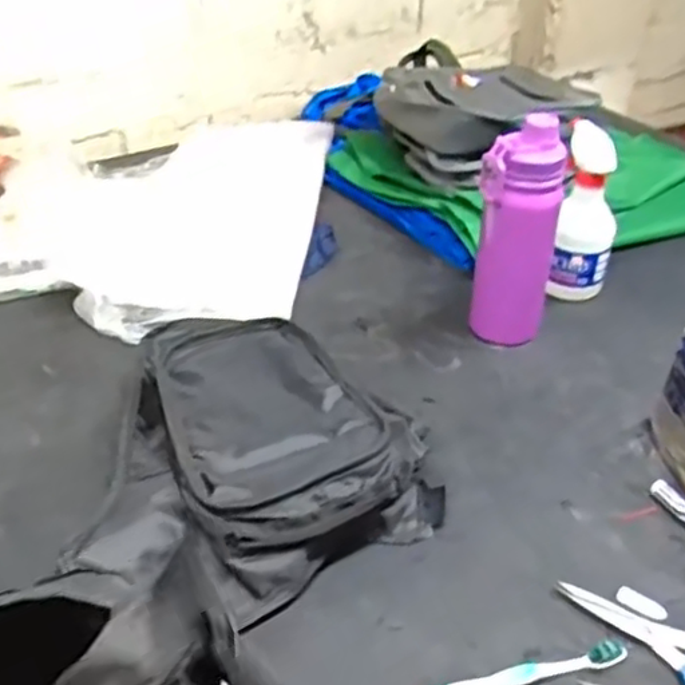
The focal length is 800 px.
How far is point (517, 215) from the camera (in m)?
0.79
